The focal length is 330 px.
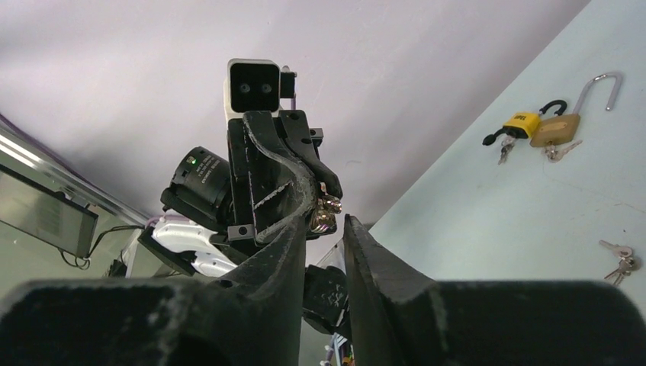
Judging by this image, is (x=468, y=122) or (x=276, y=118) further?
(x=468, y=122)

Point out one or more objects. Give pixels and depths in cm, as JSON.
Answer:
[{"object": "silver shackle", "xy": [583, 96], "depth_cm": 48.7}, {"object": "black shackle", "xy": [563, 103], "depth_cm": 50.7}, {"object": "small silver-and-brass key", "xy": [326, 215], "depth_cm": 17.4}]

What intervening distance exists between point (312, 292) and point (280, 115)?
307mm

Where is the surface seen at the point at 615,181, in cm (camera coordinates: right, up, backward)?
(34.0, 0.2, -37.3)

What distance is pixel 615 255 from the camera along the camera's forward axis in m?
0.327

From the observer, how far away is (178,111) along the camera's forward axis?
0.701 m

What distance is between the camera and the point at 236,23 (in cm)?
64.9

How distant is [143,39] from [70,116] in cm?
23.2

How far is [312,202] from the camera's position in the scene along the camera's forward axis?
0.548 ft

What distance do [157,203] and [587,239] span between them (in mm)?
800

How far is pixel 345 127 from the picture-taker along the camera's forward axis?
0.743 metres

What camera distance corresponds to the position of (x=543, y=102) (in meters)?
0.552

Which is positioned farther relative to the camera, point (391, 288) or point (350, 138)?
point (350, 138)

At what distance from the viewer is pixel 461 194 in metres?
0.578

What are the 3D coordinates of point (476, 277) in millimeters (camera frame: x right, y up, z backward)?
(210, -130, -445)

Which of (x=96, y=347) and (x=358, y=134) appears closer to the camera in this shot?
(x=96, y=347)

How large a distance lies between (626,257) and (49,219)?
0.919 m

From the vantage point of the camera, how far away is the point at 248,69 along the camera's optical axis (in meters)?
0.270
